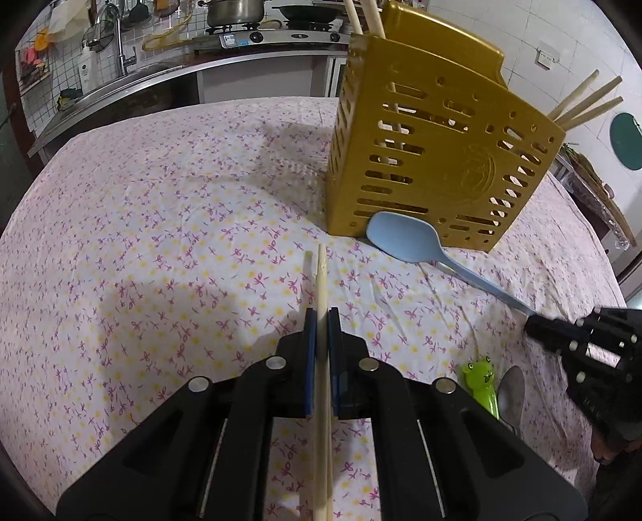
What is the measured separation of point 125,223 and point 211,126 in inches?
6.32

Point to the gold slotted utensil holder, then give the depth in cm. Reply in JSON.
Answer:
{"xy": [433, 160], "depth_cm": 12.4}

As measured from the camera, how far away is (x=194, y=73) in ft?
1.824

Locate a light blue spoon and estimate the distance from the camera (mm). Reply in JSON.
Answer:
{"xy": [405, 239], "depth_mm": 162}

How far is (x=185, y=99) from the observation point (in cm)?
65.2

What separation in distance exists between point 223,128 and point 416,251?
9.66 inches

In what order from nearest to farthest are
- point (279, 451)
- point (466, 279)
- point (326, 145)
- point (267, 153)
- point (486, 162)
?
point (279, 451) < point (486, 162) < point (466, 279) < point (267, 153) < point (326, 145)

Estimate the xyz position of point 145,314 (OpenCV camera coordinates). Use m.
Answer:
(-0.105, 0.035, 0.119)

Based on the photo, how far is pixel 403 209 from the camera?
156 mm

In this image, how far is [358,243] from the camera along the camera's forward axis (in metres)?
0.173

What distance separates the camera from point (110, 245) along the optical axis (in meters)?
0.139

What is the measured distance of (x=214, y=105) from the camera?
0.297 m

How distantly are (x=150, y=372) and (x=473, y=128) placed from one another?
8.80 inches

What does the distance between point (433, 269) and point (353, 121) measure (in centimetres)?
11.7

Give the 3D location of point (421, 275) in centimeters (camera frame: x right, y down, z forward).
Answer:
(7.1, 1.3, 16.3)

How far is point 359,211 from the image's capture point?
0.521ft

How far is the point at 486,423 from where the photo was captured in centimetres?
4.5

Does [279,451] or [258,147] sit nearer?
[279,451]

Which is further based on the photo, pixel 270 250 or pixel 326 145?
pixel 326 145
